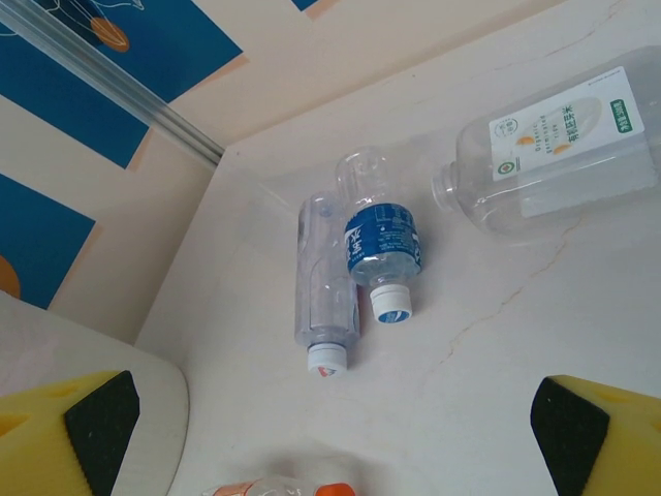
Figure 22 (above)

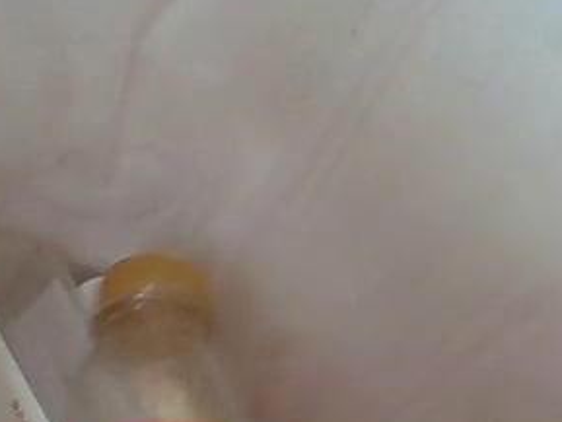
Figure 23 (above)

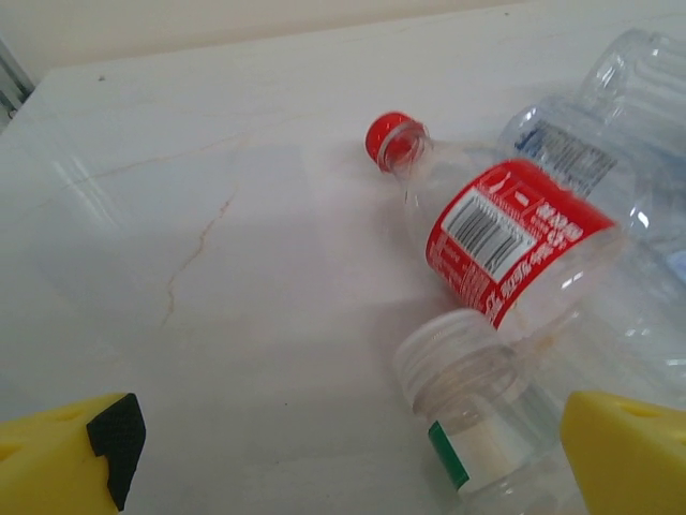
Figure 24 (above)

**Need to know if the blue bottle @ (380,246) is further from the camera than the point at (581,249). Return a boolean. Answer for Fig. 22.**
true

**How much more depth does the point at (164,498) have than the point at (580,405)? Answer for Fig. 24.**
0.071 m

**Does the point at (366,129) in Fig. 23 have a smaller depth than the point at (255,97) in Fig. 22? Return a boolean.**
true

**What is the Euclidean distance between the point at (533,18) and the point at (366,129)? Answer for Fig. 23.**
0.047 m

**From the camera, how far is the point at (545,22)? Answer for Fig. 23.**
0.183 m

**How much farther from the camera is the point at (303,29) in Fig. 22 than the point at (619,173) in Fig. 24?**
0.331 m

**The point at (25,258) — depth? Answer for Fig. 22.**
0.607 m

